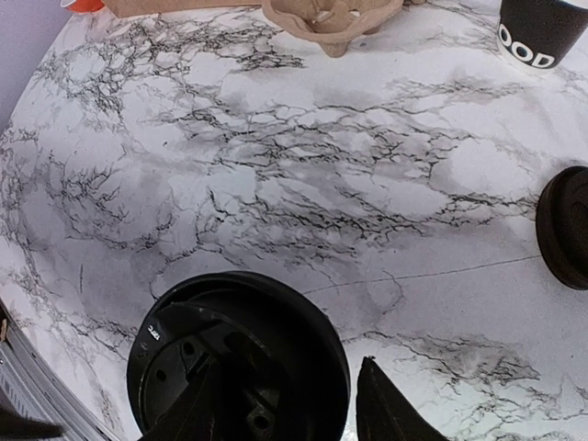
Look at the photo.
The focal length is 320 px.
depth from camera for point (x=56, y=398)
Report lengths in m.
0.25
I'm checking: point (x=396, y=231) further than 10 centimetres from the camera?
Yes
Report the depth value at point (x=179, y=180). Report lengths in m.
0.26
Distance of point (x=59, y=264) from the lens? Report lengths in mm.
284
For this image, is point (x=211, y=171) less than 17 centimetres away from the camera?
No
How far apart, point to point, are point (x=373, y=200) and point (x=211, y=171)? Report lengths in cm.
13
